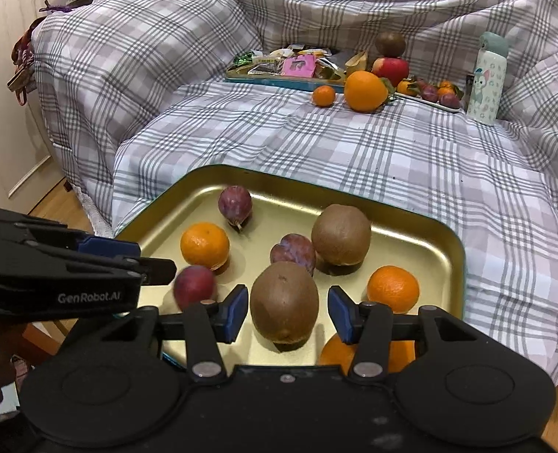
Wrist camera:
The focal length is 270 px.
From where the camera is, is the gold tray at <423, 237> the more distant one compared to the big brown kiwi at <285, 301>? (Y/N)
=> Y
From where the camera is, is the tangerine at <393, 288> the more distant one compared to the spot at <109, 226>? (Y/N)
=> N
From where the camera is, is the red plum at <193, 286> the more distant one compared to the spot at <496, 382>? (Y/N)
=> Y
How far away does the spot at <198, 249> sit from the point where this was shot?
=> 0.227 meters
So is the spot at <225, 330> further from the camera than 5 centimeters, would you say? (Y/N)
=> Y
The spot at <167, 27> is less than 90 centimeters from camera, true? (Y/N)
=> Y
